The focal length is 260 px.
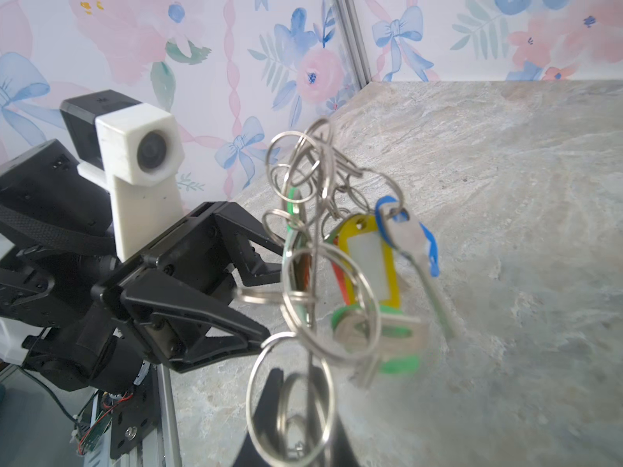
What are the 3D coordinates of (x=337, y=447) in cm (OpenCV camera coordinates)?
(0.6, 4.7, 6.2)

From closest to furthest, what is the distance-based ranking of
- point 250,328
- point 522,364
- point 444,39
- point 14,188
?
1. point 250,328
2. point 14,188
3. point 522,364
4. point 444,39

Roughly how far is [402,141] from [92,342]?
54.4cm

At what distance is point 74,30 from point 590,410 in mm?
773

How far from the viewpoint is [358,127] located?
1.947ft

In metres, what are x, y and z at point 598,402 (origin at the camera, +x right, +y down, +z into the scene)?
(0.199, 0.110, 0.198)

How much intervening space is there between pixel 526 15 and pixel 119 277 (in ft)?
2.042

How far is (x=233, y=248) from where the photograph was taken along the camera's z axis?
0.641ft

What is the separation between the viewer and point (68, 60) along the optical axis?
428 mm

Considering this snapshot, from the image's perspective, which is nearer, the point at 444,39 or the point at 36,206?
the point at 36,206

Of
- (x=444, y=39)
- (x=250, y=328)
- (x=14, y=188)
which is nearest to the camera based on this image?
(x=250, y=328)

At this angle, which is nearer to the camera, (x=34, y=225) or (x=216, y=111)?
(x=34, y=225)

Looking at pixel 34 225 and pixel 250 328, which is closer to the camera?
pixel 250 328

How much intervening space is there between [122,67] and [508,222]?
0.661m

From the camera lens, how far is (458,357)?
0.805 feet

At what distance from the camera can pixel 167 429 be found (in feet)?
1.036

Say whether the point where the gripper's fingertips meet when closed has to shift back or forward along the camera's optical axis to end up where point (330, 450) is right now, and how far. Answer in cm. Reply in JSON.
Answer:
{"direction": "back", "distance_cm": 3.3}

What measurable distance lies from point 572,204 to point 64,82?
75.5 cm

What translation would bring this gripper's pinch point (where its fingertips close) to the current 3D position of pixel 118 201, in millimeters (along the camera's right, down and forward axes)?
(-98, -67, 42)

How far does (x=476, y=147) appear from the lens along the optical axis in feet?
1.320

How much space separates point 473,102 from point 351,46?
1.235 feet

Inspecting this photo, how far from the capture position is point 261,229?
0.583 feet

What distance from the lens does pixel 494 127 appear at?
16.25 inches

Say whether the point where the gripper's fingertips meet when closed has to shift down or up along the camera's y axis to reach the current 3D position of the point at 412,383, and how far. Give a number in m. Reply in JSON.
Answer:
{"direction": "down", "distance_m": 0.078}

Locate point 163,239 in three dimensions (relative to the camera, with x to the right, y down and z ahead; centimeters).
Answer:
(-9.8, 0.3, 16.8)

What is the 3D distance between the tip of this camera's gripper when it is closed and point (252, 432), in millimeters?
30

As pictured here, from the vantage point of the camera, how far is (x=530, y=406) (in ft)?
0.684
